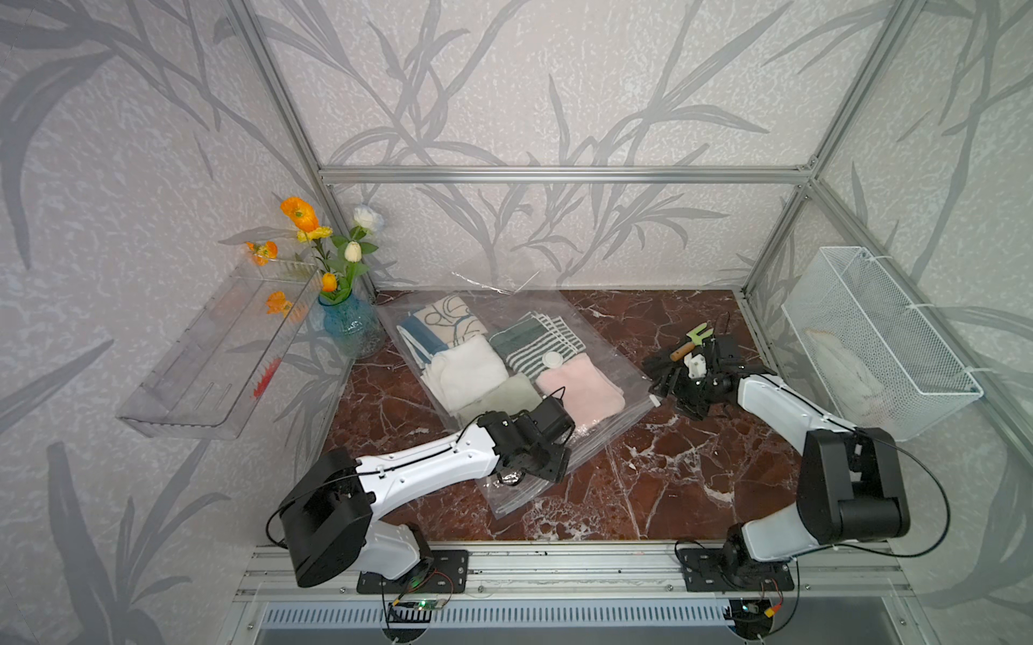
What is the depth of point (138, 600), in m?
0.558
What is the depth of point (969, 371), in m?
0.600
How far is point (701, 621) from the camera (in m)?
0.706
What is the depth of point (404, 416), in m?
0.961
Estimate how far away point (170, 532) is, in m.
0.610
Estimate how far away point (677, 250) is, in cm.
118.0
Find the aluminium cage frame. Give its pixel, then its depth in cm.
(802, 172), 95.2 cm
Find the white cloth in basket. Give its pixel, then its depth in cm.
(860, 394), 74.6 cm
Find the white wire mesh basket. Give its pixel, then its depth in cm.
(910, 380), 59.6 cm
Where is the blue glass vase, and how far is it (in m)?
(352, 328), 0.991 m
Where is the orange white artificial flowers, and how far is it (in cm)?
(348, 251), 90.2 cm
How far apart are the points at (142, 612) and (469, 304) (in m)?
0.847
